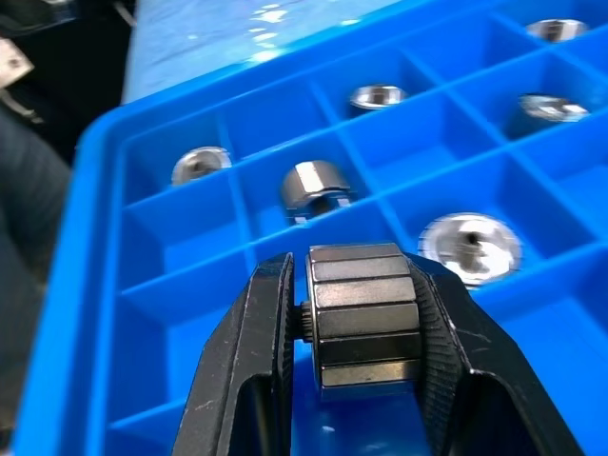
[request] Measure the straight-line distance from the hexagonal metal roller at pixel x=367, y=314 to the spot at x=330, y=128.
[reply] Around 10.7 cm.
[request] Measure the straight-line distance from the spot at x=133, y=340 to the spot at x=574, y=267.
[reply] Around 14.7 cm.
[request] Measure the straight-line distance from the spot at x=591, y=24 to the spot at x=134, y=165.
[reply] Around 24.7 cm.
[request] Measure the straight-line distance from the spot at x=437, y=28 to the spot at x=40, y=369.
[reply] Around 22.4 cm.
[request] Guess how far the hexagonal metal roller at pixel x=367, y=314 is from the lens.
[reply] Around 7.9 cm.
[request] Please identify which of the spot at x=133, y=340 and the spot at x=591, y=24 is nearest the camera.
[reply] The spot at x=133, y=340.
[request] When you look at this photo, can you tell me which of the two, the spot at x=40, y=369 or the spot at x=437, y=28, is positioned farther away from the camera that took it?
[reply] The spot at x=437, y=28.
